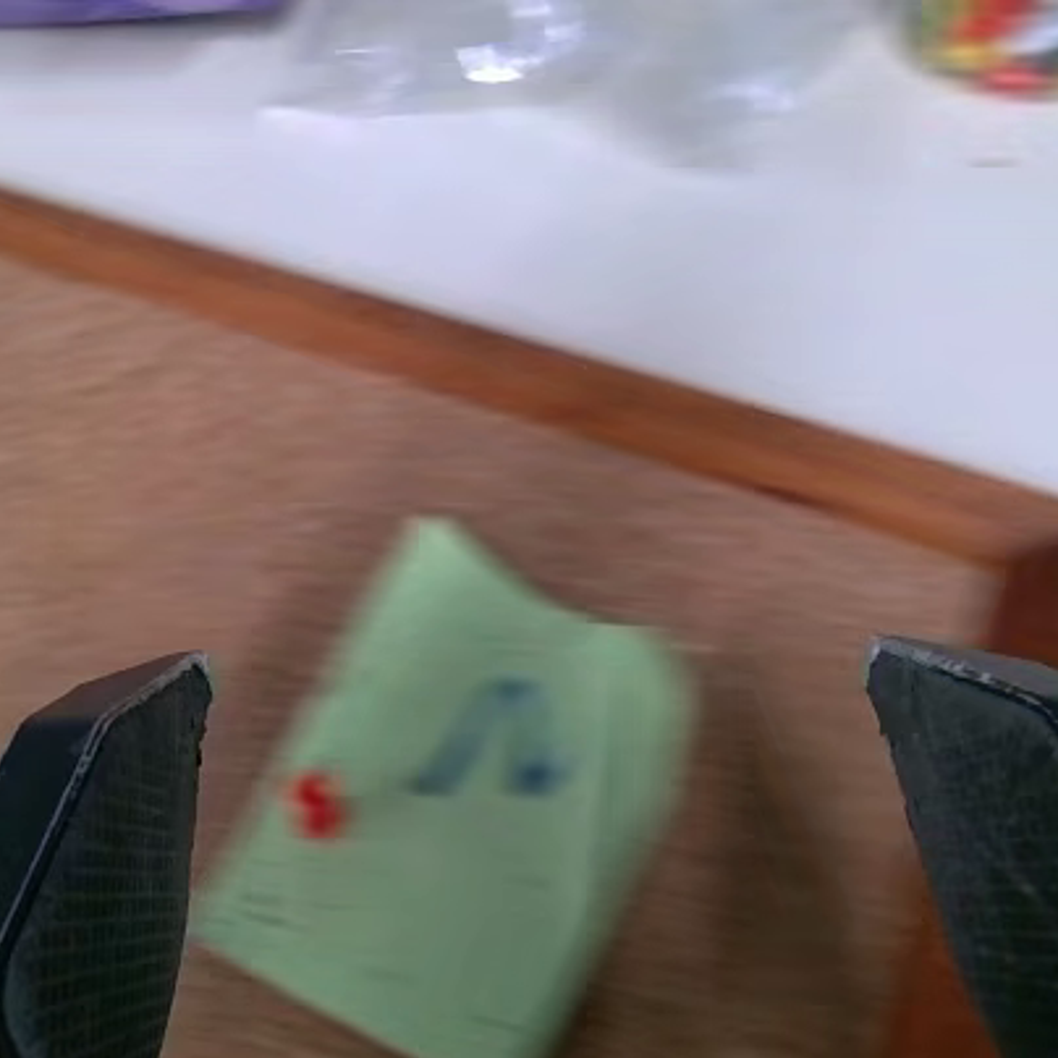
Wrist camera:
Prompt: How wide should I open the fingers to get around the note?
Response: about 5.6 cm

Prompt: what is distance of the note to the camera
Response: about 14.9 cm

